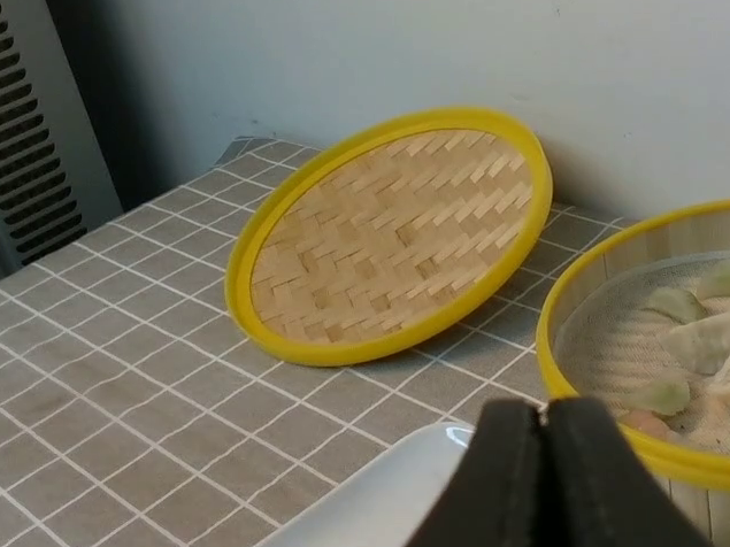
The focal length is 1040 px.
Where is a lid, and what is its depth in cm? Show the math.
Location: (386, 240)
Endpoints: (234, 315), (545, 160)
Apparent size = √((545 - 234)² + (315 - 160)²) = 347 px
True size ≈ 21.9 cm
Depth = focal length × true size / apparent size = 1040 × 21.9 / 347 = 65.6 cm
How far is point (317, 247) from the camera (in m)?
0.690
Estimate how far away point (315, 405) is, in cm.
57.6
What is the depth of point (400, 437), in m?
0.535
